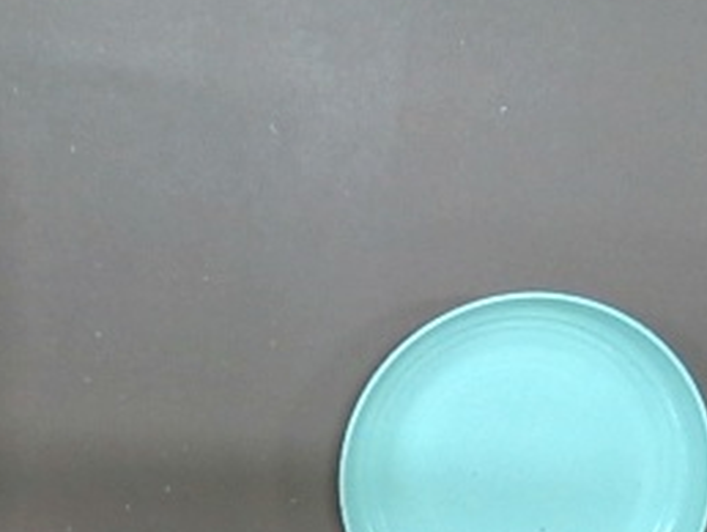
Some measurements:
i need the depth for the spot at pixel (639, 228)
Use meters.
0.586 meters

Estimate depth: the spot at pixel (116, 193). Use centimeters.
56.3 centimeters

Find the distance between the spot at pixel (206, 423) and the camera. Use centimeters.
57.0 centimeters

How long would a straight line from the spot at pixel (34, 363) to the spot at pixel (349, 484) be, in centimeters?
18.2 centimeters

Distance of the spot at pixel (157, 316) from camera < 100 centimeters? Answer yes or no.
Yes

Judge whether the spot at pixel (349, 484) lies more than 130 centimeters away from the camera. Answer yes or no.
No

